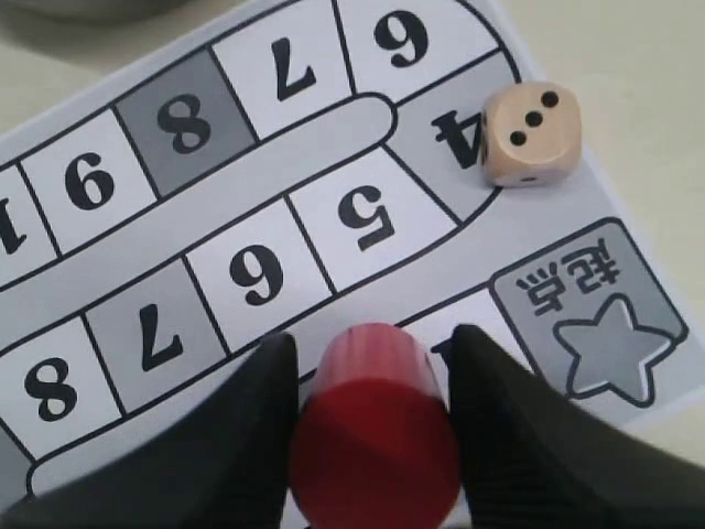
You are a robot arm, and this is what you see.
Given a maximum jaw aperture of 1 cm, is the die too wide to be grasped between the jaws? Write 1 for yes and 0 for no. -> 1
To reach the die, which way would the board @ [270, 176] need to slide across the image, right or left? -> right
